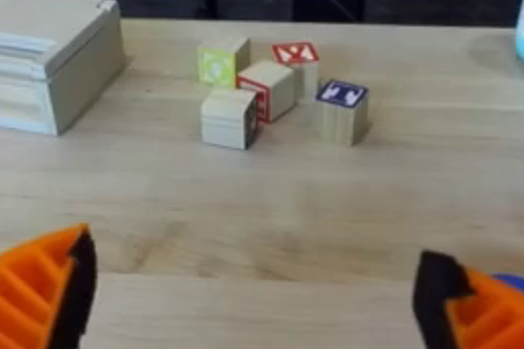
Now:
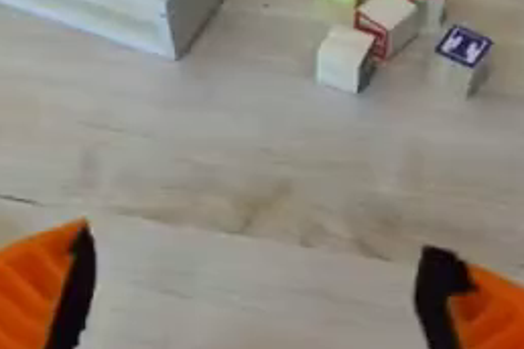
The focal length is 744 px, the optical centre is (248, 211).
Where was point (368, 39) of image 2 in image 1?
[250, 95]
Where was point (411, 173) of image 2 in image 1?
[307, 207]
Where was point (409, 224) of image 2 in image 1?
[312, 249]
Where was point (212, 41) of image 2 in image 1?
[95, 120]
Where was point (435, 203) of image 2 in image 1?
[336, 229]
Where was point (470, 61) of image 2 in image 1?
[350, 104]
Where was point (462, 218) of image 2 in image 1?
[365, 239]
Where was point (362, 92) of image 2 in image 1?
[249, 148]
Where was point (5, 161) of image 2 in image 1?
out of view
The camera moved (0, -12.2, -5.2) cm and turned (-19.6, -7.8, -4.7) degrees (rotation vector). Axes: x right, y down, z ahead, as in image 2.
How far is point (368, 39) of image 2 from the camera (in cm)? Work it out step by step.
Match in image 1: (250, 95)
Lens distortion: small
Without the rotation = (250, 95) rotated by (19.6, 7.8, 4.7) degrees = (382, -190)
Shift in y = -190 − 39 = -229 px
Pixels from centre = -190 − 211 = -401 px
Depth = (focal length × move down − pixels from centre × move ahead) ÷ shift = (744 × (-12.2) − (-401) × (-5.2)) ÷ (-229) = (-9076.8 − 2085.2) ÷ (-229) = -11162 ÷ (-229) = 48.7 cm
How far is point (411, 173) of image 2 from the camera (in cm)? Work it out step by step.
Match in image 1: (307, 207)
Lens distortion: small
Without the rotation = (307, 207) rotated by (19.6, 7.8, 4.7) degrees = (430, -52)
Shift in y = -52 − 173 = -225 px
Pixels from centre = -52 − 211 = -263 px
Depth = (focal length × move down − pixels from centre × move ahead) ÷ shift = (744 × (-12.2) − (-263) × (-5.2)) ÷ (-225) = (-9076.8 − 1367.6) ÷ (-225) = -10444.4 ÷ (-225) = 46.4 cm
